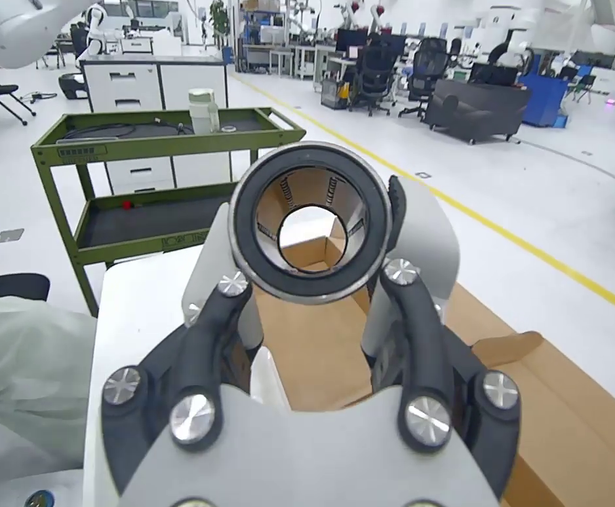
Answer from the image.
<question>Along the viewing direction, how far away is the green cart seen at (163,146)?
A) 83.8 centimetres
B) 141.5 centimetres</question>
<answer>A</answer>
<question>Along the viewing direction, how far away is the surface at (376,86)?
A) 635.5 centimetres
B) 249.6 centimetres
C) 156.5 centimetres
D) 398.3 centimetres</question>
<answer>D</answer>
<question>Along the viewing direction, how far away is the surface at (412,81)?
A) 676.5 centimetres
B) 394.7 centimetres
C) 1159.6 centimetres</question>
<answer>B</answer>
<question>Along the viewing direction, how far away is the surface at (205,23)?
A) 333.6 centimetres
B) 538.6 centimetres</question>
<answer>B</answer>
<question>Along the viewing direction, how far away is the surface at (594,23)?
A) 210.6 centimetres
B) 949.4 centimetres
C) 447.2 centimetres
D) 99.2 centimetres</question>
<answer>C</answer>
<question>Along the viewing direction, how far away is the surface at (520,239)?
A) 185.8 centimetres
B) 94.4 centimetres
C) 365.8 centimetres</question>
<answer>A</answer>
